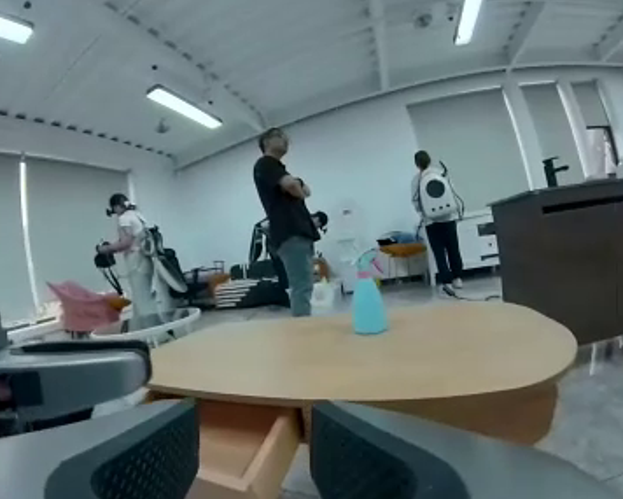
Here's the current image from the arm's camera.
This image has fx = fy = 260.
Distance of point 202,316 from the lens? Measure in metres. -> approx. 3.38 m
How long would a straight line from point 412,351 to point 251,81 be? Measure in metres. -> approx. 3.47 m
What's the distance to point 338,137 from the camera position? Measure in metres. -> approx. 3.82 m
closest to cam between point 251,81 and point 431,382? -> point 431,382
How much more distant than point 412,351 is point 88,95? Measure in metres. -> approx. 1.60 m
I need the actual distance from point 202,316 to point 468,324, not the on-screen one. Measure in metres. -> approx. 3.48 m
